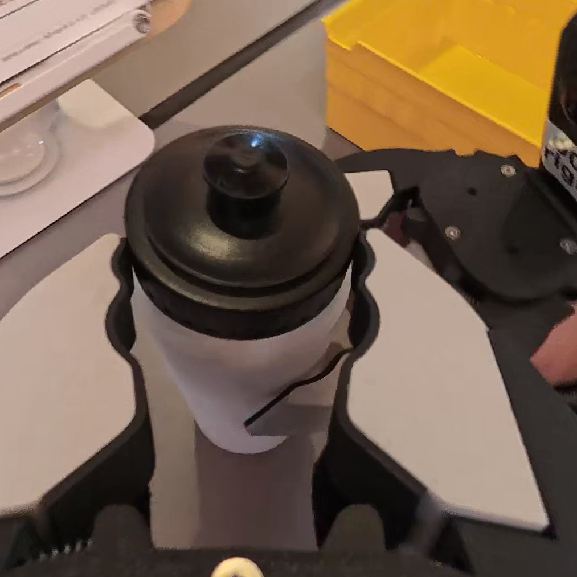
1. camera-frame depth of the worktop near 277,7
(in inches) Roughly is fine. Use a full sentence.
Measured from the camera, the worktop near 277,7 is 20 inches away.
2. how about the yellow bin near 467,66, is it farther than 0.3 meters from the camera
yes
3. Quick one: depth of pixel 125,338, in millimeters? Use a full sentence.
Pixel 125,338 sits 100 millimeters from the camera.
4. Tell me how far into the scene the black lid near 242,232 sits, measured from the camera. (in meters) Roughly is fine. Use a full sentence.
Measured from the camera, the black lid near 242,232 is 0.11 meters away.
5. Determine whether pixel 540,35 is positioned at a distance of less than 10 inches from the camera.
no
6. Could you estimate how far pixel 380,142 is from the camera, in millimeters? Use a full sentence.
The range from the camera to pixel 380,142 is 391 millimeters.
